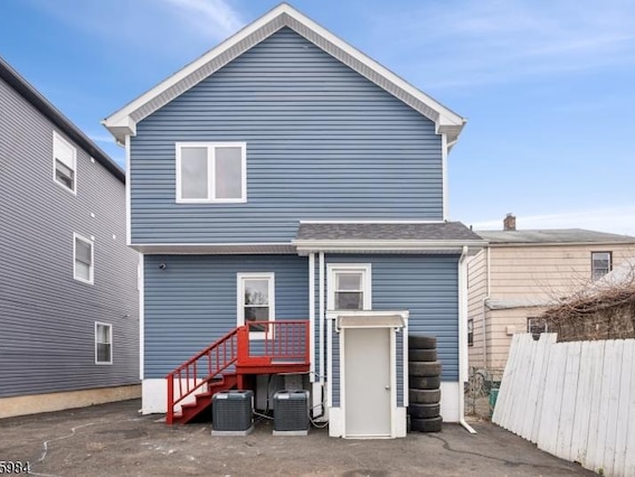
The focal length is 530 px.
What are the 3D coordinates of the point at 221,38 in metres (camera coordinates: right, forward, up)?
(-2.27, 12.66, 4.76)

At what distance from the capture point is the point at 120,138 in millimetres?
12765

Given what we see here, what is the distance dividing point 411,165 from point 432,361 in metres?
4.72

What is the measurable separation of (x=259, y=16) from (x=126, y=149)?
175 inches

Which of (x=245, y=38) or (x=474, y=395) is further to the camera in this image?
(x=474, y=395)

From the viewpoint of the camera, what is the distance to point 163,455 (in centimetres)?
837

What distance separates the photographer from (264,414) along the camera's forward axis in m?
12.0

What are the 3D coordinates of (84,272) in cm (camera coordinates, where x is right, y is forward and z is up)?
(-753, 1726, -110)

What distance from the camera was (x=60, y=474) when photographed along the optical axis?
24.1 feet

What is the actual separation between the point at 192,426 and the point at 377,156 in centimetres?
726

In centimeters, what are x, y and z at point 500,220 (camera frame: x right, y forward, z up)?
(872, 2507, 88)

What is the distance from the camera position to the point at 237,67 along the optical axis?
12.9 m

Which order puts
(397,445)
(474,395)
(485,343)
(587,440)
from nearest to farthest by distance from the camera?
(587,440) → (397,445) → (474,395) → (485,343)

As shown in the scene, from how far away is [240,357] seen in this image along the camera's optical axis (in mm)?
10790

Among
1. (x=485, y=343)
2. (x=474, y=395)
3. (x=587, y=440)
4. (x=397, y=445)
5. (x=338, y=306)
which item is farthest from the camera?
(x=485, y=343)

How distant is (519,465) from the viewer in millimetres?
7703

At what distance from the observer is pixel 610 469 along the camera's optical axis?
6.76 m

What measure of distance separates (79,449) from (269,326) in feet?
15.6

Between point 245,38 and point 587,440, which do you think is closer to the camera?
point 587,440

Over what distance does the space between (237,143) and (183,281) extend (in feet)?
11.5

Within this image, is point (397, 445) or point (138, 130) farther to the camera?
point (138, 130)

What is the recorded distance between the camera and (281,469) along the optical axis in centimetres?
754

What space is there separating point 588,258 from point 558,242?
4.08 ft
